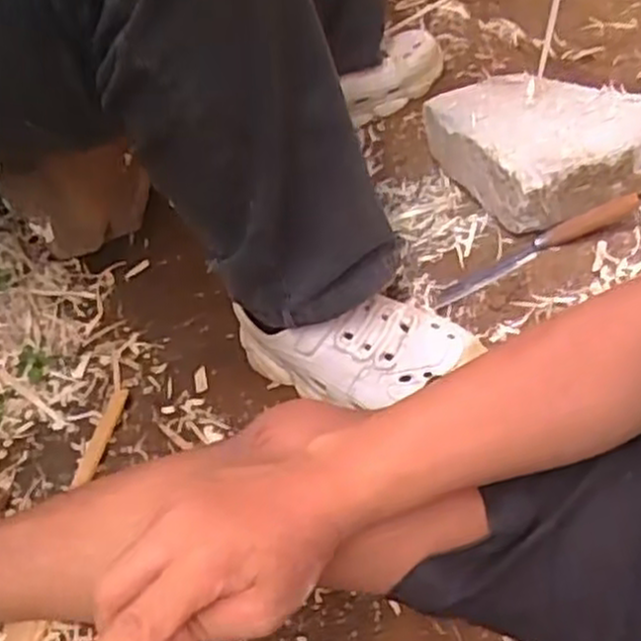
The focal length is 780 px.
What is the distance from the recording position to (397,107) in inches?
41.22

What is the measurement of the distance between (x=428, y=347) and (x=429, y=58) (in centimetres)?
54.2

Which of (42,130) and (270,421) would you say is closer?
(270,421)

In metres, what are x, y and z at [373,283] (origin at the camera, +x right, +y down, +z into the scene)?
(0.044, -0.031, 0.653)

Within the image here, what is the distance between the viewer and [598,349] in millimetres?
407

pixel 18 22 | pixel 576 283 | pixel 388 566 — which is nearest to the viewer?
pixel 388 566

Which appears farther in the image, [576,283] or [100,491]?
[576,283]

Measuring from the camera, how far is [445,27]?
1175 millimetres

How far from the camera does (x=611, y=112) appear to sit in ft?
2.58

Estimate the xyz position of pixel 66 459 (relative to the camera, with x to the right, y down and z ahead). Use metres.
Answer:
(-0.242, 0.133, 0.767)

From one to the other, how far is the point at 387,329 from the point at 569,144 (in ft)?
0.89

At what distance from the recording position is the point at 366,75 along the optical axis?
3.285 feet

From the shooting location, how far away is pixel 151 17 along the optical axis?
0.43m

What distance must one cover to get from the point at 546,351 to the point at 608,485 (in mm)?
83

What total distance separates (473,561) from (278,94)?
12.19 inches

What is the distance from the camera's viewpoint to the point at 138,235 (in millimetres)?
954

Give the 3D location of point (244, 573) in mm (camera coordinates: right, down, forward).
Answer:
(-34, 116, 366)

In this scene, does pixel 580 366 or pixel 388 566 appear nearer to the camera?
pixel 580 366

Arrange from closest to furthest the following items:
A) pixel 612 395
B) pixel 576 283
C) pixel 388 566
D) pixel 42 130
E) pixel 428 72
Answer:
1. pixel 612 395
2. pixel 388 566
3. pixel 42 130
4. pixel 576 283
5. pixel 428 72

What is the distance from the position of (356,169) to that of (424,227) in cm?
26.6

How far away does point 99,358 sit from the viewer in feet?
2.79

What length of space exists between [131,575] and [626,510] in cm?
25.8

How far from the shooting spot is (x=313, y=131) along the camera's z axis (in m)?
0.54
